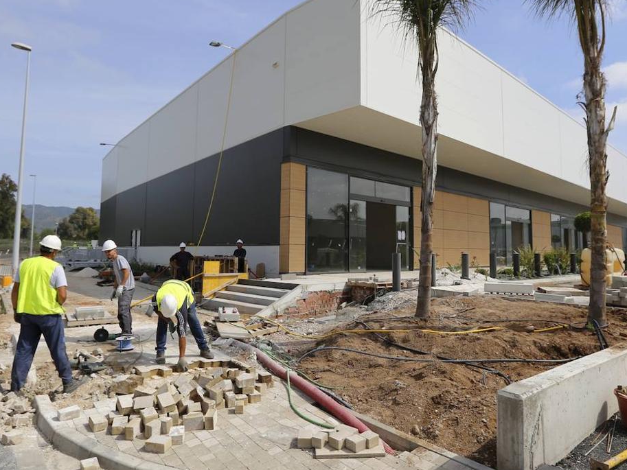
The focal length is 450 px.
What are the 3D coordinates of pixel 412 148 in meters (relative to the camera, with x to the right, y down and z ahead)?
(4.03, -3.55, 18.14)

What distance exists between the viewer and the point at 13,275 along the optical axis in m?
17.3

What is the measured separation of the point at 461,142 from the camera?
55.3 ft

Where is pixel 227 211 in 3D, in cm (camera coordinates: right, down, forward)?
(-348, -97, 1818)

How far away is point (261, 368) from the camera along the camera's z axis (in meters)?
6.61

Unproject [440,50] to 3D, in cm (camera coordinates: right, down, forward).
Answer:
(453, -661, 1573)

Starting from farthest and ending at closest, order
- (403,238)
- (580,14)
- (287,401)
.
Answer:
(403,238) > (580,14) > (287,401)

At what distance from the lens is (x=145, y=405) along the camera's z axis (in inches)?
183

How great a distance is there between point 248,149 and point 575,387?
1473 cm

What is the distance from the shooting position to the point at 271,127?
15814 millimetres

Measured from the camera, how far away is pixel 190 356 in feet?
22.8

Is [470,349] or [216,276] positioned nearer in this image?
[470,349]

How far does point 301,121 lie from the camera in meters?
14.6

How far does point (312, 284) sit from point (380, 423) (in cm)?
786

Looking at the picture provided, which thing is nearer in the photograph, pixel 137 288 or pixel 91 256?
pixel 137 288

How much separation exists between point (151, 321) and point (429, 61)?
8284mm

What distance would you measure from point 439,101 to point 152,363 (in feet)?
43.2

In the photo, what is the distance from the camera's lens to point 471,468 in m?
3.61

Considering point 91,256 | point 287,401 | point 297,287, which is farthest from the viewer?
point 91,256

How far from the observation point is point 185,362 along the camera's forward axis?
6.23 metres

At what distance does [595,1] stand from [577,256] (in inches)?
867

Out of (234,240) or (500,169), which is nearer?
(234,240)

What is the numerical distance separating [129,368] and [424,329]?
4311 millimetres
